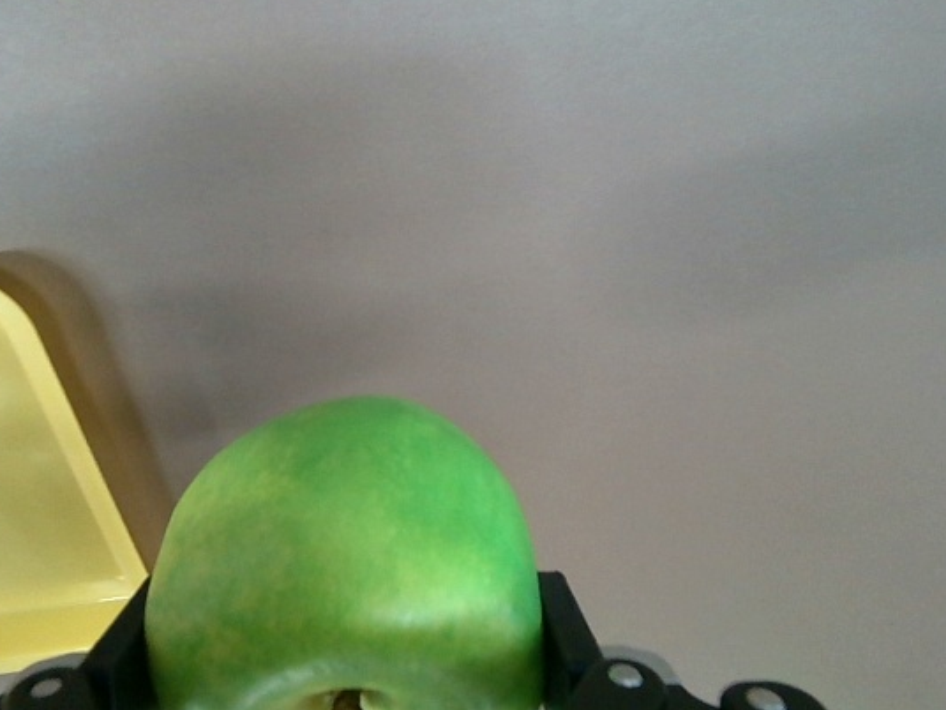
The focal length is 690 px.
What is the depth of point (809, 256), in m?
0.34
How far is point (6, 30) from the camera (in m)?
0.30
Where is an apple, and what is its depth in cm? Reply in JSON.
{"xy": [345, 615], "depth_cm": 11.1}
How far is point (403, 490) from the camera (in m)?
0.12
